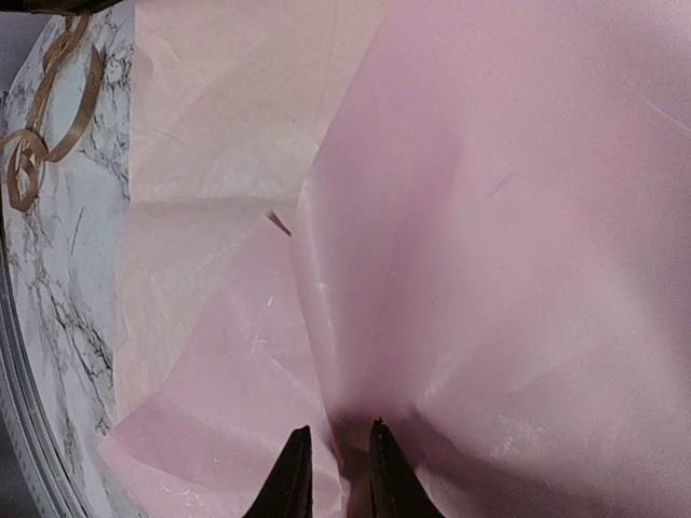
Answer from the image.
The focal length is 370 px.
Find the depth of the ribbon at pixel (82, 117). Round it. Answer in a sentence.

The depth is 0.19 m.

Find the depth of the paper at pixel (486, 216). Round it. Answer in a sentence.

The depth is 0.08 m.

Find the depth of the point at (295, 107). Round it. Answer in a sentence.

The depth is 0.12 m.

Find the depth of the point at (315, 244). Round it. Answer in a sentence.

The depth is 0.10 m.

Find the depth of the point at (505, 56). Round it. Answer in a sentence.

The depth is 0.08 m.

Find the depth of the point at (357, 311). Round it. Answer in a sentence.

The depth is 0.10 m.

